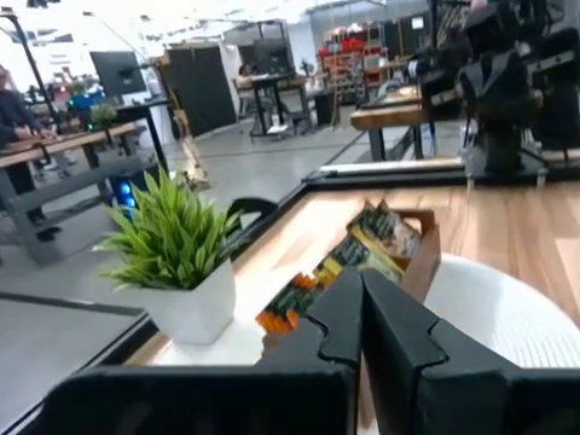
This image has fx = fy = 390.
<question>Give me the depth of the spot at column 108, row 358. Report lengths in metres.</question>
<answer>The spot at column 108, row 358 sits 0.39 m from the camera.</answer>
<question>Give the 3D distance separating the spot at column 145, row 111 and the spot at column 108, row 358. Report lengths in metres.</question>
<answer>The Euclidean distance from the spot at column 145, row 111 to the spot at column 108, row 358 measures 4.19 m.</answer>
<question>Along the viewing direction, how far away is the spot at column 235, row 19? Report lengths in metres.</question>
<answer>In camera coordinates, the spot at column 235, row 19 has a depth of 5.08 m.</answer>
